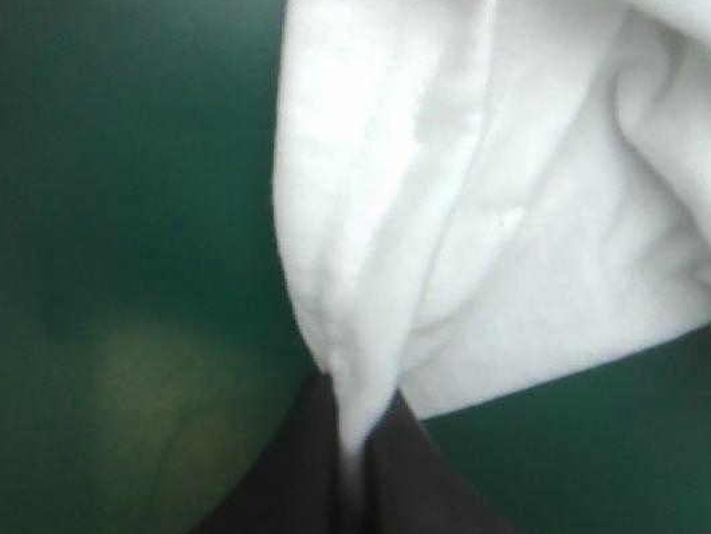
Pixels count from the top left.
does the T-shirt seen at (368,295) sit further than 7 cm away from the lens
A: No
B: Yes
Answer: B: Yes
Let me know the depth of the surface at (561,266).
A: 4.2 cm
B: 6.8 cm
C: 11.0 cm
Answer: C: 11.0 cm
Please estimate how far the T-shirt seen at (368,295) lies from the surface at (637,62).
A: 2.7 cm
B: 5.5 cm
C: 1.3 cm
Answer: B: 5.5 cm
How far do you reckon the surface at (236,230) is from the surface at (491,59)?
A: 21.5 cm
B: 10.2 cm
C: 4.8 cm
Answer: C: 4.8 cm
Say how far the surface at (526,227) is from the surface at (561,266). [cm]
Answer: 0.9 cm
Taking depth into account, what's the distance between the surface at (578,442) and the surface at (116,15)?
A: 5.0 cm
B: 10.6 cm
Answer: B: 10.6 cm
